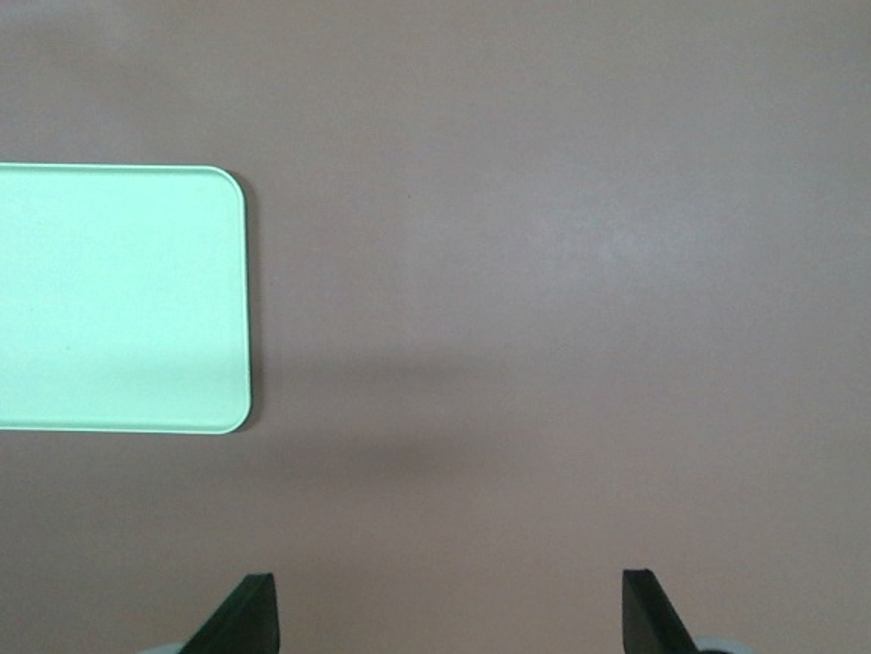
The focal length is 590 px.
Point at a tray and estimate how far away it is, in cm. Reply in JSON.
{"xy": [126, 330], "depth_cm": 59.2}
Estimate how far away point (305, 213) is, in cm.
57.8
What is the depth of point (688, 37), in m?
0.55
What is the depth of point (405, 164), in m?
0.57
